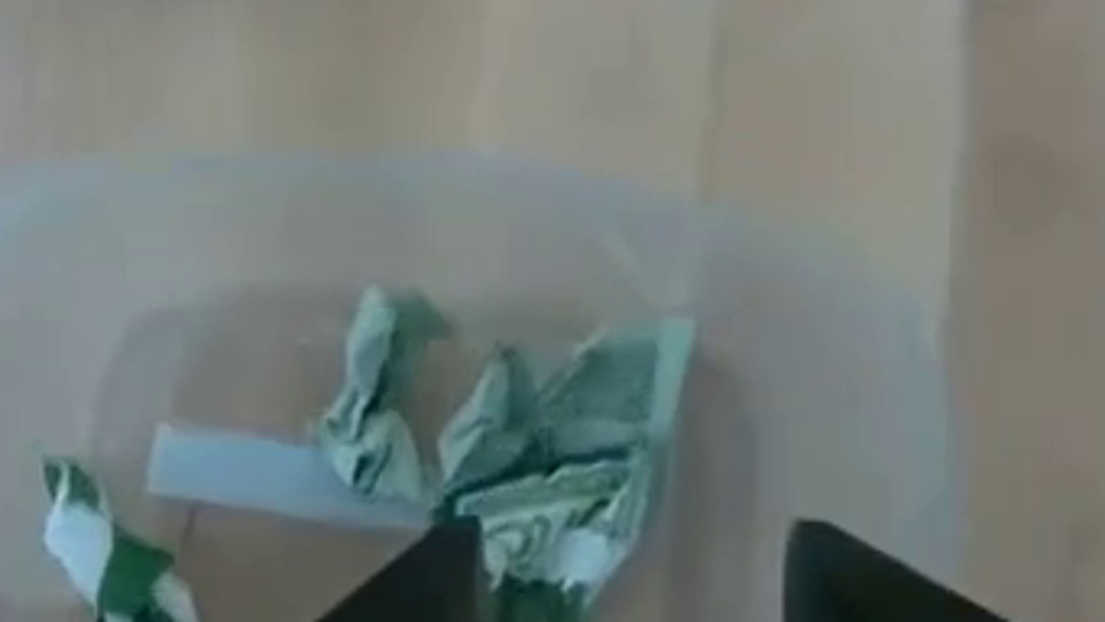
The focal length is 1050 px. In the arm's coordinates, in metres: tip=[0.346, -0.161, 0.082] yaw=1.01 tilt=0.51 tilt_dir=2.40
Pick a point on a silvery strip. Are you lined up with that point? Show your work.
Silvery strip: at (277, 474)
Spot straight below the gripper: (557, 560)
Offset right in the image ≈ -0.050 m
Offset up in the image ≈ 0.016 m
Image right, in the arm's axes = (cos(yaw), sin(yaw)) = (cos(1.01), sin(1.01)) = (0.532, 0.847)
Image up, in the arm's axes = (-sin(yaw), cos(yaw)) = (-0.847, 0.532)
Move = offset right × image right + offset up × image up = -0.050 × (0.532, 0.847) + 0.016 × (-0.847, 0.532) = (-0.040, -0.034) m
Target = tip + move = (0.346, -0.161) + (-0.040, -0.034) = (0.306, -0.195) m
Length of the move = √((-0.040)² + (-0.034)²) = 0.052 m
Lined up (within 0.02 m)? 0.052 ≥ 0.02, so no
